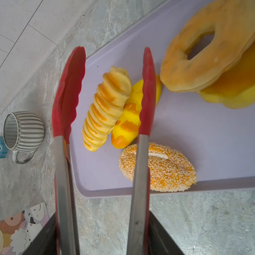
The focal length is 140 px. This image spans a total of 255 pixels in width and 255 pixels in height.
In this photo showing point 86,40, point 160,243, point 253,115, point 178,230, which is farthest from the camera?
point 86,40

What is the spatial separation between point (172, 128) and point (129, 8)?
0.227 metres

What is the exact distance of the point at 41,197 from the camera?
1.179 feet

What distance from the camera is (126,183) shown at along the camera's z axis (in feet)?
0.872

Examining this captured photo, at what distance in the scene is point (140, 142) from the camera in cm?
9.4

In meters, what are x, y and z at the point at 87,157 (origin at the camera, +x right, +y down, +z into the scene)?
(-0.090, 0.064, 0.303)

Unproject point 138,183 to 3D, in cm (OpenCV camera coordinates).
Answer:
(0.6, 3.0, 8.2)

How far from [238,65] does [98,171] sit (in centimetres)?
25.5

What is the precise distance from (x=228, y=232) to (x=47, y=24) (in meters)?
0.508

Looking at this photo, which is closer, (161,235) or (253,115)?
(161,235)

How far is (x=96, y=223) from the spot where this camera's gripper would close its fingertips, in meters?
0.245

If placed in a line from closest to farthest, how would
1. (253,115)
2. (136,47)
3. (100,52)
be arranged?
(253,115)
(136,47)
(100,52)

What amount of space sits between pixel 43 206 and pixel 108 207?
20.8cm

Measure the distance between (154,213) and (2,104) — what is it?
1.998 ft

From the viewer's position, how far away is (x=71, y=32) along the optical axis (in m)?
0.347

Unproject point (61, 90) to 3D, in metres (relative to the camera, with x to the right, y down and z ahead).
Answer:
(-0.057, -0.030, 0.118)

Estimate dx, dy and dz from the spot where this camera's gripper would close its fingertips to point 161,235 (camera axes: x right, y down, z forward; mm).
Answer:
(34, -8, -19)

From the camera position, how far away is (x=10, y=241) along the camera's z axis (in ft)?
0.809

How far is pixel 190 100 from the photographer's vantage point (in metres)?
0.236

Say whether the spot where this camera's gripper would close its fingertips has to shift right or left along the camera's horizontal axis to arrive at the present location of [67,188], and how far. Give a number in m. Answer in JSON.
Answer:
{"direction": "left", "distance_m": 0.017}

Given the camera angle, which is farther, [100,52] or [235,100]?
[100,52]

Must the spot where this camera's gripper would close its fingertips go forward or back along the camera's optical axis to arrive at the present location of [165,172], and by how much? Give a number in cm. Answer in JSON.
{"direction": "forward", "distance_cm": 10.5}

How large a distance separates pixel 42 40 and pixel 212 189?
47.2cm

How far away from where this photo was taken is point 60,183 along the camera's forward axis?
0.078 metres

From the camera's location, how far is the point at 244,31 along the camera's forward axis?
16.4 centimetres

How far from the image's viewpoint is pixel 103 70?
0.982ft

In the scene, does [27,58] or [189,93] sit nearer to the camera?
[189,93]
